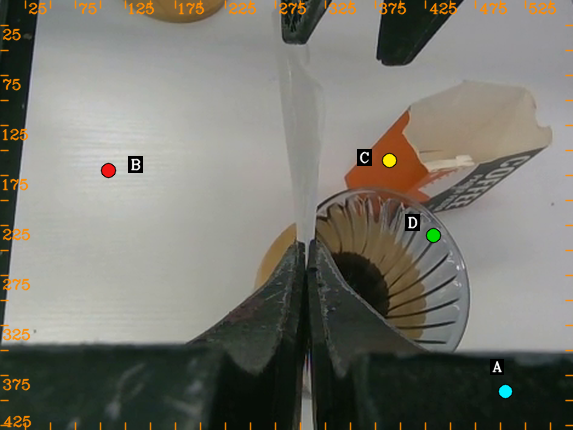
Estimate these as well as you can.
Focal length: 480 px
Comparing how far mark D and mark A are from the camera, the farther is mark D.
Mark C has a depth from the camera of 38.4 cm.
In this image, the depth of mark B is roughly 40.8 cm.
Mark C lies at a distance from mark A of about 36.4 cm.
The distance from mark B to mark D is 27.3 cm.
